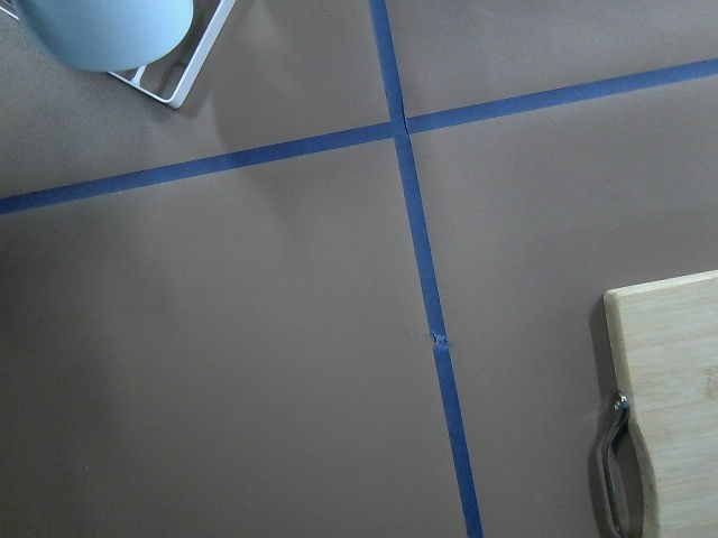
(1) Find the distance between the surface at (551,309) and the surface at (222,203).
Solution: ~211 mm
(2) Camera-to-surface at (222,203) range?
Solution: ~319 mm
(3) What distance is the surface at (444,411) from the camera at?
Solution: ~322 mm
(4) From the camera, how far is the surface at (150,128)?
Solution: ~318 mm
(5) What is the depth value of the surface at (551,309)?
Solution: ~318 mm
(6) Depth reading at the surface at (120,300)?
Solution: ~322 mm
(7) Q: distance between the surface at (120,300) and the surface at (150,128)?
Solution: ~108 mm
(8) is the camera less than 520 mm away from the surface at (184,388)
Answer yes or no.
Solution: Yes
